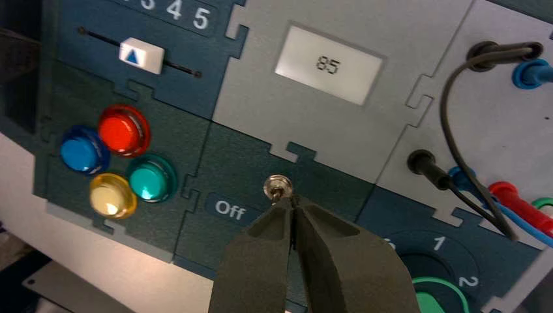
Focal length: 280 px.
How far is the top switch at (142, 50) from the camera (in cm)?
15.1
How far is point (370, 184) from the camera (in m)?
0.16
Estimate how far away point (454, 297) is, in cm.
14.7
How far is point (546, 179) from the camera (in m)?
0.14
